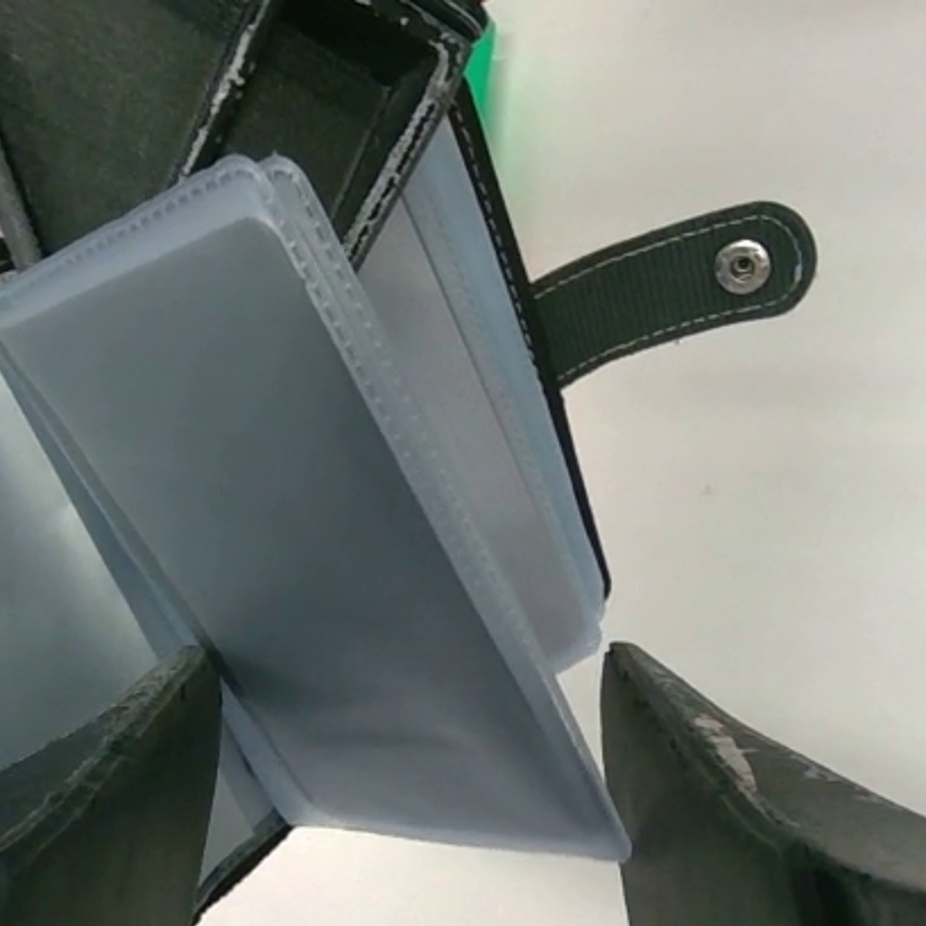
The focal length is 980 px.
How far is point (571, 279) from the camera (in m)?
0.18
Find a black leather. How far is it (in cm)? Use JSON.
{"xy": [637, 295], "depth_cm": 18.0}
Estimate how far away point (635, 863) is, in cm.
12.5
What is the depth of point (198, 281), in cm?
10.9
